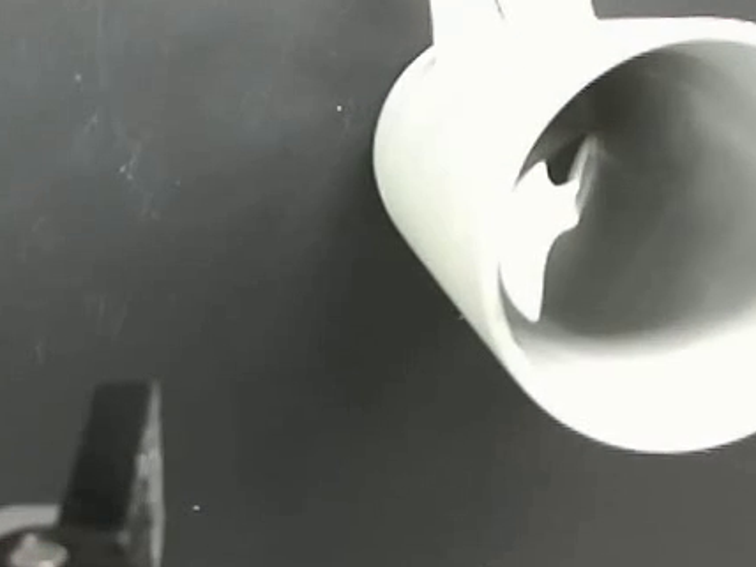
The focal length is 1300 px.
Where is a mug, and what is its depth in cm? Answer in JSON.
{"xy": [629, 163], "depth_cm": 36.5}
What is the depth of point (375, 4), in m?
0.359
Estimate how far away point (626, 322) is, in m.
0.329
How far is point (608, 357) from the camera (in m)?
0.302
